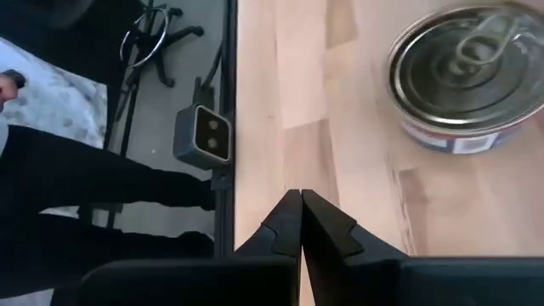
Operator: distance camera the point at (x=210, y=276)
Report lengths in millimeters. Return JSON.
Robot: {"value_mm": 35}
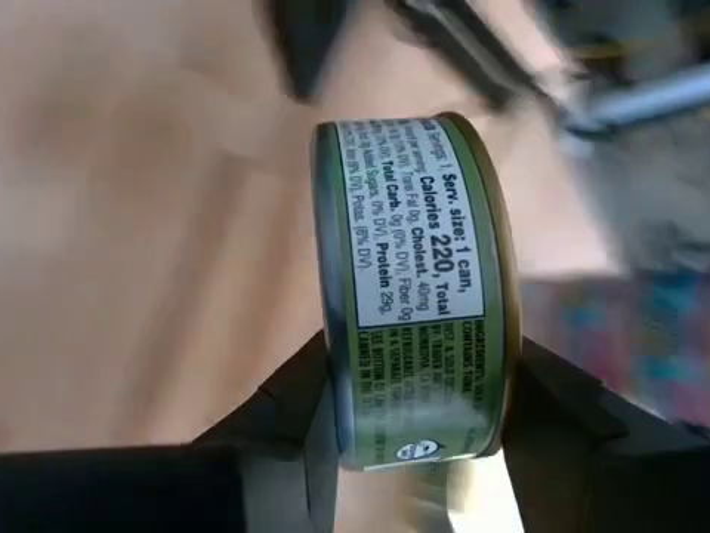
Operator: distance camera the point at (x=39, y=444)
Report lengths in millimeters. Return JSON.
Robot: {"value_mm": 266}
